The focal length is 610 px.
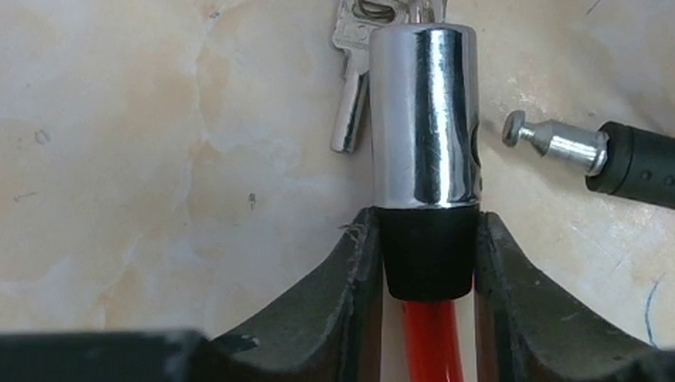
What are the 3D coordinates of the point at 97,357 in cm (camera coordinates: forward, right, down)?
(3.7, -1.3, 0.9)

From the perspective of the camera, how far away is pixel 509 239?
0.393ft

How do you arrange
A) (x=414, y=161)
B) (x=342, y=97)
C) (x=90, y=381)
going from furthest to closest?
1. (x=342, y=97)
2. (x=414, y=161)
3. (x=90, y=381)

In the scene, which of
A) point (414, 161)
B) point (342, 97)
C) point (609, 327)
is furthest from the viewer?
point (342, 97)

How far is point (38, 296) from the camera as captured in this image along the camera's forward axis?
6.26 inches

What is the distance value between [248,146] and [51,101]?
0.05 m

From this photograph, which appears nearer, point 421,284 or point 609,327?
point 609,327

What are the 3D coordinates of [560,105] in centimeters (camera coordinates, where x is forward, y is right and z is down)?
(15.3, 5.9, -2.2)

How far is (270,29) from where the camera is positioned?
0.15m

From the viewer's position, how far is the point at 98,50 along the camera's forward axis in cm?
15.6

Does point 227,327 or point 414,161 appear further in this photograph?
point 227,327

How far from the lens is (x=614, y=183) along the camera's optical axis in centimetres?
13.4

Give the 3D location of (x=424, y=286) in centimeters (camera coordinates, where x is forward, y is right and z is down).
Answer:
(13.3, 1.9, 2.0)

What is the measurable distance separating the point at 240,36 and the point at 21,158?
59 millimetres

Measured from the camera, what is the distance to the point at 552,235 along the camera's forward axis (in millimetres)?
155

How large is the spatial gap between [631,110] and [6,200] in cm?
15.7

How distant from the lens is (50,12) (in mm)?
156

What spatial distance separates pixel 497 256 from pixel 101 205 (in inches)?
3.86

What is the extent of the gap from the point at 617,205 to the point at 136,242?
0.12 metres

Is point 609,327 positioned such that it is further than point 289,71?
No

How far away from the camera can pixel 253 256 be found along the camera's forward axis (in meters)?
0.16

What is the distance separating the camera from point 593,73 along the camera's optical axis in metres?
0.15
